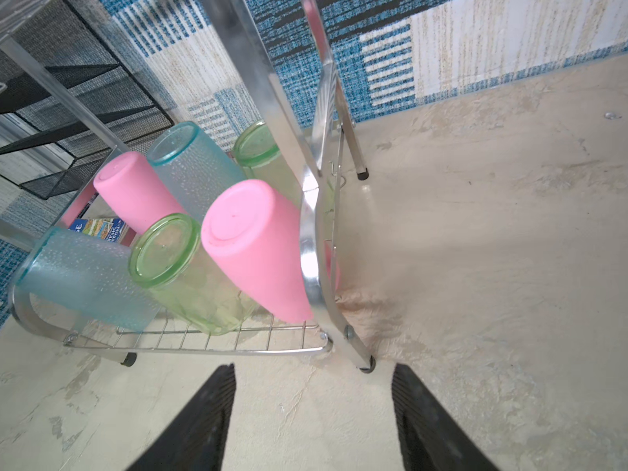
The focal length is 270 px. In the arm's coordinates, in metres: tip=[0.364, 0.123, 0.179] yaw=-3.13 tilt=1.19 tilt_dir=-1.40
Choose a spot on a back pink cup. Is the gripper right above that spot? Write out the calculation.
Back pink cup: pixel (130, 187)
Going straight down, the gripper lands at: (386, 430)
Error right in the picture ≈ -0.221 m
Error up in the picture ≈ 0.206 m
Picture right, in the arm's axes = (cos(yaw), sin(yaw)) = (cos(-3.13), sin(-3.13)) = (-1.000, -0.012)
Picture up, in the arm's axes = (-sin(yaw), cos(yaw)) = (0.012, -1.000)
Move = error right × picture right + error up × picture up = -0.221 × (-1.000, -0.012) + 0.206 × (0.012, -1.000) = (0.223, -0.203) m
Target = tip + move = (0.364, 0.123) + (0.223, -0.203) = (0.587, -0.080) m
Distance to move = √(0.223² + (-0.203)²) = 0.302 m
Lined up (within 0.02 m)? 0.302 ≥ 0.02, so no
